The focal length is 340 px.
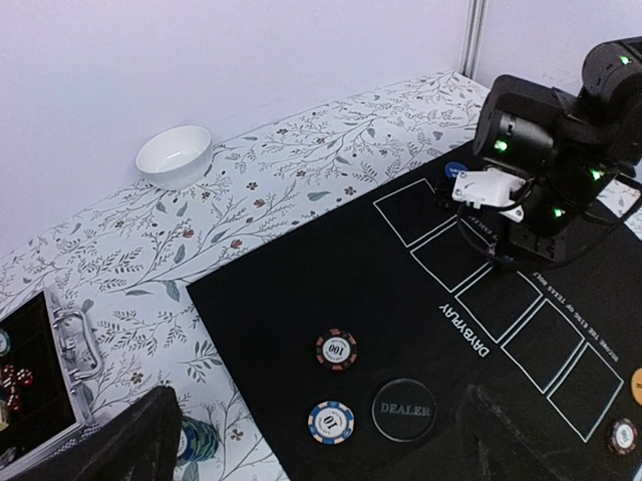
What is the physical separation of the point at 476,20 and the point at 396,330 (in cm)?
75.4

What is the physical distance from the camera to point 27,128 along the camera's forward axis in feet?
1.153

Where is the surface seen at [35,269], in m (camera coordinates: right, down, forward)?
(-0.443, 0.051, 0.408)

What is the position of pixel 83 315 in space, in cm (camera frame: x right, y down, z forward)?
(-29.4, 9.8, 35.3)

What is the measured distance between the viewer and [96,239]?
440mm

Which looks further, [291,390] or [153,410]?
[291,390]

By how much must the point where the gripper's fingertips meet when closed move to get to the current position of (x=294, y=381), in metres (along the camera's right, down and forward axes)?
(-0.023, 0.086, 0.212)

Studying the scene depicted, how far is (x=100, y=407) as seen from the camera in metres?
0.285

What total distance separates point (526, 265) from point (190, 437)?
1.094 feet

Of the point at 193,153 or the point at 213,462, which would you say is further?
the point at 193,153

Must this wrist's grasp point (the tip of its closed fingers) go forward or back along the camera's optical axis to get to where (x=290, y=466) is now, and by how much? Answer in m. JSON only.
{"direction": "forward", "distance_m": 0.160}

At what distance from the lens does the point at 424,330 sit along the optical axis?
1.091ft

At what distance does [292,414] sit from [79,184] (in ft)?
1.544

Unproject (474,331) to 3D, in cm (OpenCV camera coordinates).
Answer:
(16.5, 10.0, 32.7)

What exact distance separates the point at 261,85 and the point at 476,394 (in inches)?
22.06

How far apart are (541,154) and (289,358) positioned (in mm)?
284

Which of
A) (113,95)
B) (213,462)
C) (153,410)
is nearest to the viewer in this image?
(153,410)

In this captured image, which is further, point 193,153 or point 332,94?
point 332,94

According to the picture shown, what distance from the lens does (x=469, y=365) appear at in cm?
30.4

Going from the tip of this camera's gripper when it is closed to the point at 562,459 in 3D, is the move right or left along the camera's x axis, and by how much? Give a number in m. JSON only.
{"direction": "right", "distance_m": 0.051}

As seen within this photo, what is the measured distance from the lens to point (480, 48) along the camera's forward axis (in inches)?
27.72

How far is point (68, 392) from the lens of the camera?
0.864ft

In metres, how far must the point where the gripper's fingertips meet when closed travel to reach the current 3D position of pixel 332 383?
0.227

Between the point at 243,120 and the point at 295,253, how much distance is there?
301 millimetres

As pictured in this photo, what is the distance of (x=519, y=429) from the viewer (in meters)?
0.063

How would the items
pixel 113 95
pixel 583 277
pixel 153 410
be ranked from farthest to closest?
pixel 113 95 > pixel 583 277 > pixel 153 410

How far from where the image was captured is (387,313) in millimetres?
348
